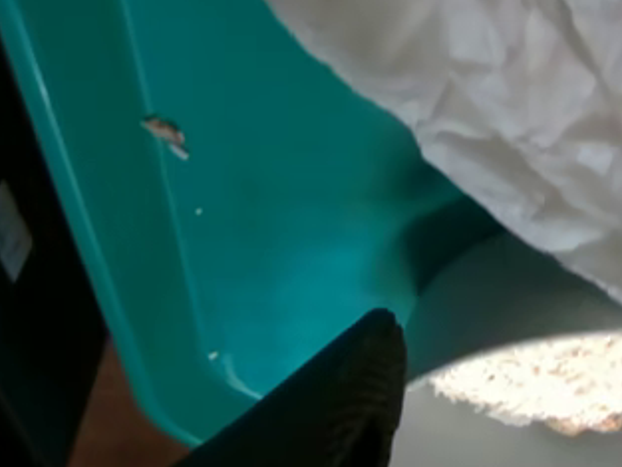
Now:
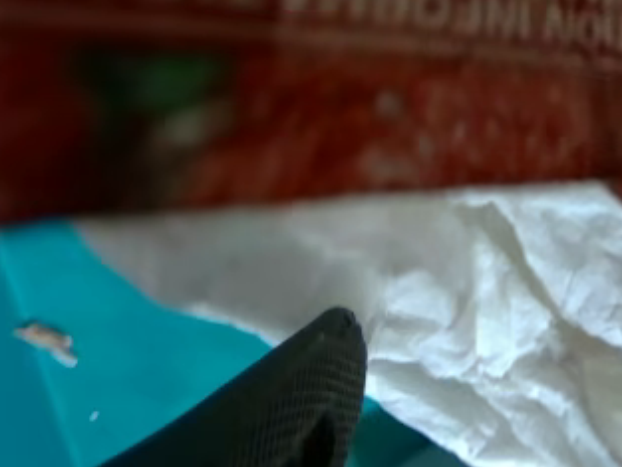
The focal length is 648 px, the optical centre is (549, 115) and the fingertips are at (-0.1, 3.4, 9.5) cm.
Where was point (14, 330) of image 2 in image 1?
[141, 121]
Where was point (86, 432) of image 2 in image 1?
[192, 228]
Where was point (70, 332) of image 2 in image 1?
[182, 128]
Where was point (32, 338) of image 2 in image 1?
[154, 131]
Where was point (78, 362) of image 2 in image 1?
[189, 158]
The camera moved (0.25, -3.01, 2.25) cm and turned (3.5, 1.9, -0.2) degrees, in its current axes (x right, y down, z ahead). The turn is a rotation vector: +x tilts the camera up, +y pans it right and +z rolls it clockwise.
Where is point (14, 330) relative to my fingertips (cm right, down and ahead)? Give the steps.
In image 1: (141, 121)
Lens distortion: small
With the camera's turn undone = (141, 121) rotated by (-3.5, -1.9, 0.2) degrees = (109, 160)
Shift in y = 160 - 330 = -170 px
Pixels from centre = 160 - 115 = 45 px
Depth = (focal length · move down - pixels from centre · move ahead) / shift = (648 · (-3.01) - 45 · 2.25) / (-170) = (-1950.48 - 101.25) / (-170) = -2051.73 / (-170) = 12.1 cm
Right of the camera = (x - centre x) · depth / focal length = (14 - 549) · 12.1 / 648 = -10.0 cm
Down from the camera = (y - centre y) · depth / focal length = (330 - 115) · 12.1 / 648 = 4.0 cm
From the fingertips = (right, down, depth) - fingertips = (-10.0, 4.0, 12.1) - (-0.1, 3.4, 9.5) = (-9.9, 0.6, 2.6) cm
Between the fingers? no
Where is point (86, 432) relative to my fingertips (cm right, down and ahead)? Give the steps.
In image 1: (192, 228)
Lens distortion: small
With the camera's turn undone = (192, 228) rotated by (-3.5, -1.9, 0.2) degrees = (158, 271)
Shift in y = 271 - 432 = -161 px
Pixels from centre = 271 - 115 = 156 px
Depth = (focal length · move down - pixels from centre · move ahead) / shift = (648 · (-3.01) - 156 · 2.25) / (-161) = (-1950.48 - 351) / (-161) = -2301.48 / (-161) = 14.3 cm
Right of the camera ≈ -10.4 cm
Down from the camera ≈ 7.1 cm
From the fingertips = (right, down, depth) - fingertips = (-10.4, 7.1, 14.3) - (-0.1, 3.4, 9.5) = (-10.3, 3.7, 4.8) cm
Between the fingers? no
